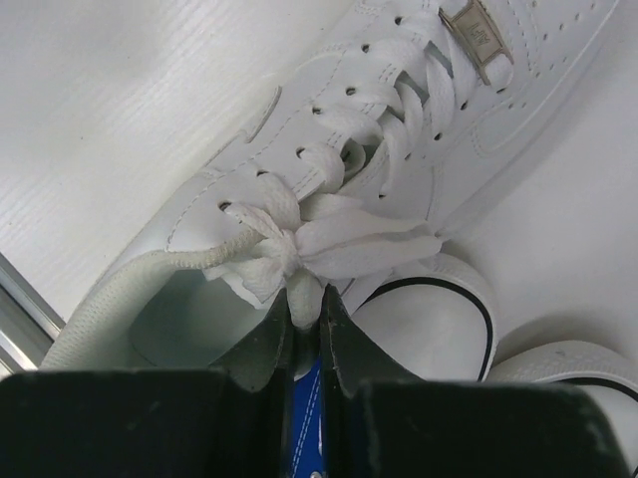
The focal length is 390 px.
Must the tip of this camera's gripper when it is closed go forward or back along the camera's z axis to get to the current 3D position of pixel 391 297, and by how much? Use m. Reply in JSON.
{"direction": "forward", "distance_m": 0.030}

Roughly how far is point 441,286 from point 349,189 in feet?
0.275

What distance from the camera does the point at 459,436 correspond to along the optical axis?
3.1cm

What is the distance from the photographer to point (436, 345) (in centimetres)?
17.6

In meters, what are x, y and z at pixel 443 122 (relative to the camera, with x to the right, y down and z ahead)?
(0.043, -0.041, 0.133)

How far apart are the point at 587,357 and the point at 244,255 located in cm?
17.7

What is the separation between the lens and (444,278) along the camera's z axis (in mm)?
173

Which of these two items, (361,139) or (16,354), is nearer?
(361,139)

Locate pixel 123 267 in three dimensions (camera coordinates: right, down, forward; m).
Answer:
(-0.051, 0.007, 0.101)

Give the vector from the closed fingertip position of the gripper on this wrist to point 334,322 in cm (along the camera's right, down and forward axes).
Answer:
(0.8, 0.1, -4.6)

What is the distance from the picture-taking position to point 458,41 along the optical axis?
0.122 m

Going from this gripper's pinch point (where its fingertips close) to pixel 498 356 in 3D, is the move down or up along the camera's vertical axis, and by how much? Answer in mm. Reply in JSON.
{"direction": "down", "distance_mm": 43}

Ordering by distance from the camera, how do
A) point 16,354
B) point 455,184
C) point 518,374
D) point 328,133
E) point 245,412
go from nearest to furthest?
point 245,412
point 328,133
point 455,184
point 518,374
point 16,354

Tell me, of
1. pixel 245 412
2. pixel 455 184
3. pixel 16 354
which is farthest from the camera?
pixel 16 354

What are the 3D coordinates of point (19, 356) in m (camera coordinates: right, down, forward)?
(-0.200, 0.076, 0.258)

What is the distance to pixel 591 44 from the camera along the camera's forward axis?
168mm

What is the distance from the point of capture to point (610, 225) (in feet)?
0.629

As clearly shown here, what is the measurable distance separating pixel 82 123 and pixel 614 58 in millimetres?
268

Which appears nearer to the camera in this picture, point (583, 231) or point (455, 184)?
point (455, 184)

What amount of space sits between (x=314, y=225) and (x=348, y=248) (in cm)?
1.2

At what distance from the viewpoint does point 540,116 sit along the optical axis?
0.556 feet

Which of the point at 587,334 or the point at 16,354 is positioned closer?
the point at 587,334

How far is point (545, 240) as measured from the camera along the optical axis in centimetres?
19.8

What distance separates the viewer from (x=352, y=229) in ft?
0.343

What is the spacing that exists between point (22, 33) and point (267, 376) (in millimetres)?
244

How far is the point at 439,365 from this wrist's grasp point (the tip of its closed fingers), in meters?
0.074

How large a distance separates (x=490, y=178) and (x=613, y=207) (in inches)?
2.44
